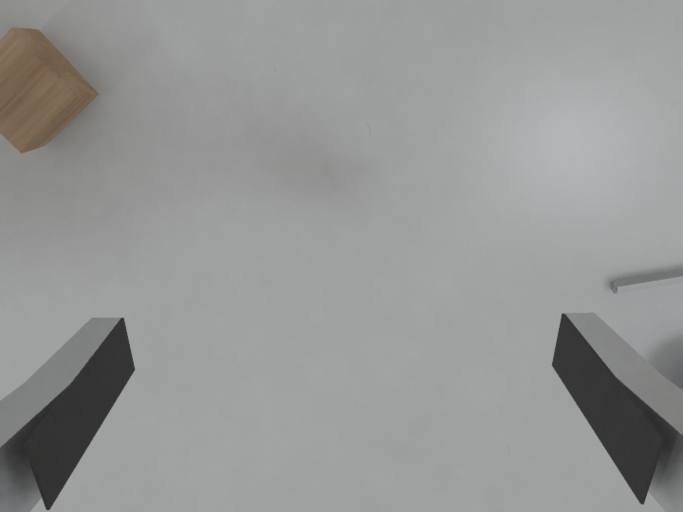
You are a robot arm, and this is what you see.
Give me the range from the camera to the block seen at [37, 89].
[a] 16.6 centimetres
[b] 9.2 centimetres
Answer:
a
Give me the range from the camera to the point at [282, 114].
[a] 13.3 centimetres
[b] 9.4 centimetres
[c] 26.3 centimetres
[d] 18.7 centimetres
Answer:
d
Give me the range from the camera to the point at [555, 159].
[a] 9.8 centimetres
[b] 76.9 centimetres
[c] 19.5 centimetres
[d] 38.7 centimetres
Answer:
c
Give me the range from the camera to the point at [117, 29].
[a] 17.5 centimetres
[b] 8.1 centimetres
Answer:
a
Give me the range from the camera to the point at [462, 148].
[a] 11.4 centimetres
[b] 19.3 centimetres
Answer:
b
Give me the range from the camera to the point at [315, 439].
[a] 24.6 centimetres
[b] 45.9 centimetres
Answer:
a
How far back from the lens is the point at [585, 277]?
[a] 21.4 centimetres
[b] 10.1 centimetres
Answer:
a
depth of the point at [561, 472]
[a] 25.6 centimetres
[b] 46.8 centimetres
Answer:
a
